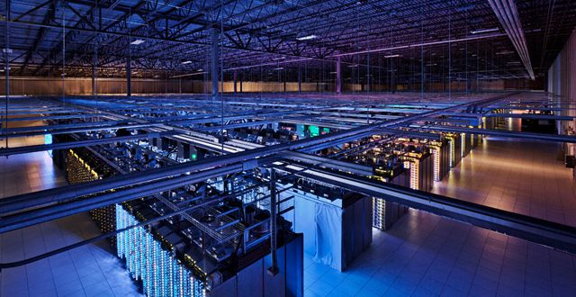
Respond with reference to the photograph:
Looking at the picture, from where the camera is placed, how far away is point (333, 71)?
110 ft

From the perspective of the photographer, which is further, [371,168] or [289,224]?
[289,224]

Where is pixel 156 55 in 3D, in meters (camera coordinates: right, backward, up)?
(-9.44, -22.67, 6.67)

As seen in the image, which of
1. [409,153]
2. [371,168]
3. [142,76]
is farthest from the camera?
[142,76]

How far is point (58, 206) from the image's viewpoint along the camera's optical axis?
1.30 meters

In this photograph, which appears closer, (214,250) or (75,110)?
(214,250)

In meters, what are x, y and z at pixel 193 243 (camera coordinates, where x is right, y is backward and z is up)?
(-1.27, -4.29, -1.29)

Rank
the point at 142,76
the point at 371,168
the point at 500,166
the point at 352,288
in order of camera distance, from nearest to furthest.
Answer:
the point at 371,168 → the point at 352,288 → the point at 500,166 → the point at 142,76

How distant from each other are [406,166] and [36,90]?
112 ft

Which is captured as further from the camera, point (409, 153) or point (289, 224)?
point (409, 153)

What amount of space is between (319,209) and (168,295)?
3.54m

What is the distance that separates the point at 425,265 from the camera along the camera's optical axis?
6613 mm

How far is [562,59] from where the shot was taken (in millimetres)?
17953

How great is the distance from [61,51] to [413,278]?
20467mm

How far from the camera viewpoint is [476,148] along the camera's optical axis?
18.9m

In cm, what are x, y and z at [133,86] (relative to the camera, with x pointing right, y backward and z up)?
(-1698, -3481, 678)

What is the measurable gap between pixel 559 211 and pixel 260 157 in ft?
35.3

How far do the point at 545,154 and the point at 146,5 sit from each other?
2031cm

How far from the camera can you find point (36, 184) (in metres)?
12.5

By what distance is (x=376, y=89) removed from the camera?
1558 inches

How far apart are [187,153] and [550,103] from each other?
861 cm

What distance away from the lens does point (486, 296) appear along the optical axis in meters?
5.61

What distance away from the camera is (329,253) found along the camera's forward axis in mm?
6785
